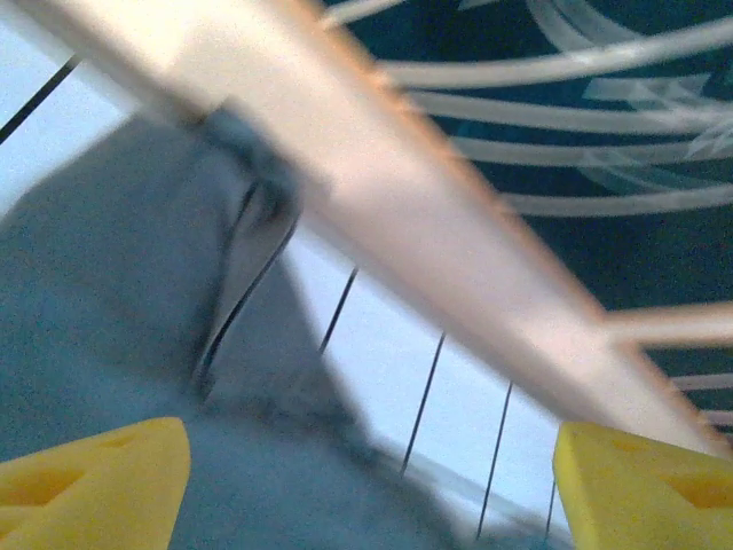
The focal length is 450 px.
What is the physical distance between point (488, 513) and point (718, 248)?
0.881 ft

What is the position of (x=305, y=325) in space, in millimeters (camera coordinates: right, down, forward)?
(-38, 31, 290)

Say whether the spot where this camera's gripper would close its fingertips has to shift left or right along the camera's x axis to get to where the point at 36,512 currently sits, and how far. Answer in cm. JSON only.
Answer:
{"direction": "left", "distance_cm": 4.5}

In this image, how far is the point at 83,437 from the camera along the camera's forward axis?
0.680 ft

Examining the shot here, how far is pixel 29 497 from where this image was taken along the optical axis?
0.230ft

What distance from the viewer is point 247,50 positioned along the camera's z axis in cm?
21.6

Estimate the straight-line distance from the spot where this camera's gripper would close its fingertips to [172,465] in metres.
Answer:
0.039

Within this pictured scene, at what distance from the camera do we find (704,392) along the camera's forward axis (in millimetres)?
359

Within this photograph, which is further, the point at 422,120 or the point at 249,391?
the point at 249,391

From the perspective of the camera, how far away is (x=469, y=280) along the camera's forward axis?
32.4 centimetres

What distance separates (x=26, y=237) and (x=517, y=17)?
8.95 inches

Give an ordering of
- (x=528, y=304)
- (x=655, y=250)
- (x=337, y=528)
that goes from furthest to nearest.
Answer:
1. (x=528, y=304)
2. (x=337, y=528)
3. (x=655, y=250)

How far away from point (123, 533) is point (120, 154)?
0.704ft

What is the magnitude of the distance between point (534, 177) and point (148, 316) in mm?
209

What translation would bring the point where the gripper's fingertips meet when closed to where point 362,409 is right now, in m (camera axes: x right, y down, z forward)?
(-0.003, 0.056, 0.215)

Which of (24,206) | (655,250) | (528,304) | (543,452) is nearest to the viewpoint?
(24,206)

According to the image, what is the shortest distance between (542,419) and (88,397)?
390 mm

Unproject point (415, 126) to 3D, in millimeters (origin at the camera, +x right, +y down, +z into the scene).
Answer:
(25, -75, 224)

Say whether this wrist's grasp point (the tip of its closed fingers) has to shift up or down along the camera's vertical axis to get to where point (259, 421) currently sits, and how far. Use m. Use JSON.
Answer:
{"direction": "down", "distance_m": 0.049}

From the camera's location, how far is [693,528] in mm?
58

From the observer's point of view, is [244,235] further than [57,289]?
Yes

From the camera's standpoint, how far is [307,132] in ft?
0.817

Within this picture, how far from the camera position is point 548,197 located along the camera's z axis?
0.235 metres

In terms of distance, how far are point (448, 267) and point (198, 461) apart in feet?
0.646

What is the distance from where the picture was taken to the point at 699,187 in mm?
199

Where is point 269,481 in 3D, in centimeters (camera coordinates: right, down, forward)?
(-5.5, 11.8, 26.1)

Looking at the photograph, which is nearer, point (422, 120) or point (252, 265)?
point (422, 120)
